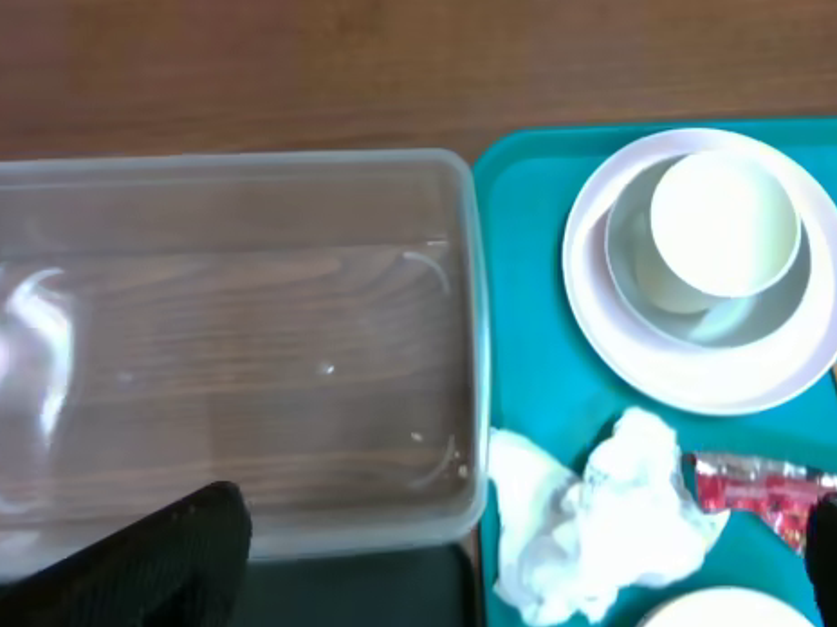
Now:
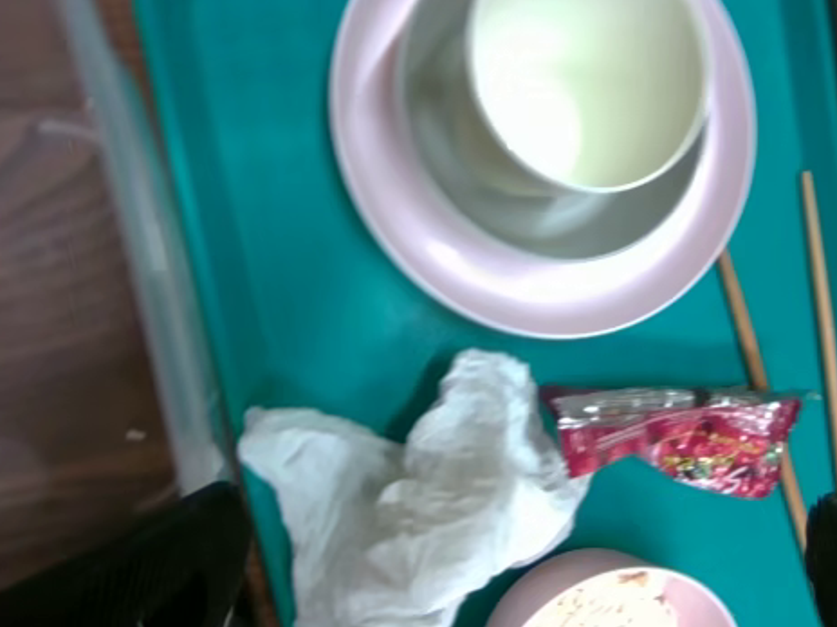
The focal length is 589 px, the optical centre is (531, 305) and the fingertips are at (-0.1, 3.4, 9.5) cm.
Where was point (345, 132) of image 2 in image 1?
[570, 265]
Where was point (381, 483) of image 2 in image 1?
[565, 492]
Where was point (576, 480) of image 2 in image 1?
[707, 516]
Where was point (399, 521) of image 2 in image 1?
[576, 510]
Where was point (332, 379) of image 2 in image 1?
[541, 422]
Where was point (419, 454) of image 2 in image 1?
[592, 471]
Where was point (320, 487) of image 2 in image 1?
[524, 491]
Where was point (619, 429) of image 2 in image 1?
[744, 485]
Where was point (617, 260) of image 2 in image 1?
[746, 352]
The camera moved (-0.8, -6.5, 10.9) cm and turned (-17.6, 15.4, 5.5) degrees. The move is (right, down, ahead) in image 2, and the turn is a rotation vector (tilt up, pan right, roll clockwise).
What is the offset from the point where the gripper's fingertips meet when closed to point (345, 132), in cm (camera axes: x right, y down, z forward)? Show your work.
Same point in image 1: (570, 265)
Lens distortion: small
Corrected for the turn = (570, 265) rotated by (17.6, -15.4, -5.5) degrees = (392, 74)
Parallax in y = 74 - 132 = -58 px
Pixels from centre = 74 - 305 = -231 px
Depth = (focal length * move down - pixels from centre * move ahead) / parallax = (589 * (-6.5) - (-231) * 10.9) / (-58) = (-3828.5 - (-2517.9)) / (-58) = -1310.6 / (-58) = 22.6 cm
Right of the camera = (x - centre x) * depth / focal length = (345 - 531) * 22.6 / 589 = -7.1 cm
Down from the camera = (y - centre y) * depth / focal length = (132 - 305) * 22.6 / 589 = -6.6 cm
From the fingertips = (right, down, depth) - fingertips = (-7.1, -6.6, 22.6) - (-0.1, 3.4, 9.5) = (-7.0, -10.0, 13.1) cm
Would the fingertips close on that exact spot? no
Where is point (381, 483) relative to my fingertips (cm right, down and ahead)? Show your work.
Same point in image 1: (565, 492)
Lens distortion: small
Corrected for the turn = (565, 492) rotated by (17.6, -15.4, -5.5) degrees = (415, 310)
Parallax in y = 310 - 483 = -173 px
Pixels from centre = 310 - 305 = 5 px
Depth = (focal length * move down - pixels from centre * move ahead) / parallax = (589 * (-6.5) - 5 * 10.9) / (-173) = (-3828.5 - 54.5) / (-173) = -3883 / (-173) = 22.4 cm
Right of the camera = (x - centre x) * depth / focal length = (381 - 531) * 22.4 / 589 = -5.7 cm
Down from the camera = (y - centre y) * depth / focal length = (483 - 305) * 22.4 / 589 = 6.8 cm
From the fingertips = (right, down, depth) - fingertips = (-5.7, 6.8, 22.4) - (-0.1, 3.4, 9.5) = (-5.6, 3.4, 12.9) cm
Would the fingertips close on that exact spot? no
